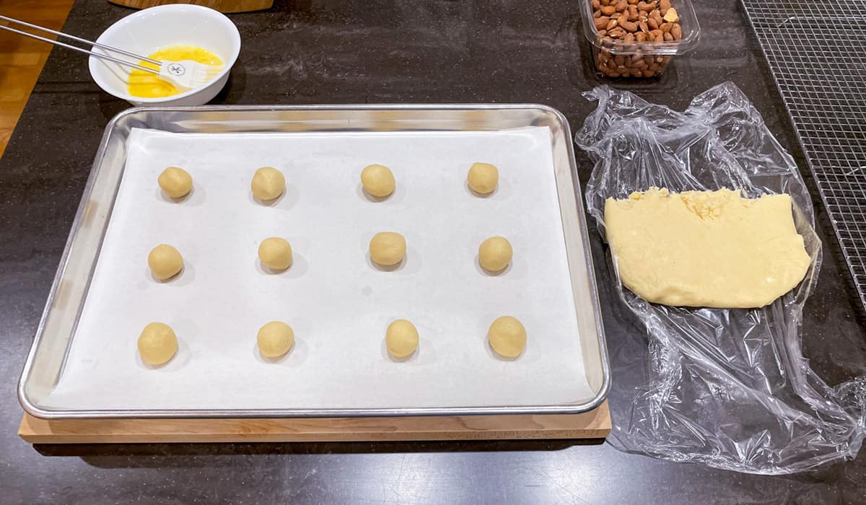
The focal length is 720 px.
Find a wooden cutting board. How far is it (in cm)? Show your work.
Position in the image: (317, 427)
Endpoints: (18, 431), (607, 427)
Apparent size = √((607 − 18)² + (431 − 427)²) = 589 px
True size ≈ 43.1 cm
Distance from the camera = focal length × true size ÷ apparent size = 720 × 43.1 ÷ 589 = 52.7 cm
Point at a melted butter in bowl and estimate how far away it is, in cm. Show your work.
Position in the image: (157, 84)
Endpoints: (127, 91), (208, 50)
Apparent size = √((208 − 127)² + (91 − 50)²) = 91 px
True size ≈ 8.5 cm
Distance from the camera = focal length × true size ÷ apparent size = 720 × 8.5 ÷ 91 = 67.3 cm
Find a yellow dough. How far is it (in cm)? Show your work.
Position in the image: (705, 247)
Endpoints: (608, 237), (809, 258)
Apparent size = √((809 − 608)² + (258 − 237)²) = 202 px
True size ≈ 16.8 cm
Distance from the camera = focal length × true size ÷ apparent size = 720 × 16.8 ÷ 202 = 59.9 cm
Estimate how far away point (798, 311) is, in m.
0.587
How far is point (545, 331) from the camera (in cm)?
57.0
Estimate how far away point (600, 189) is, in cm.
64.2
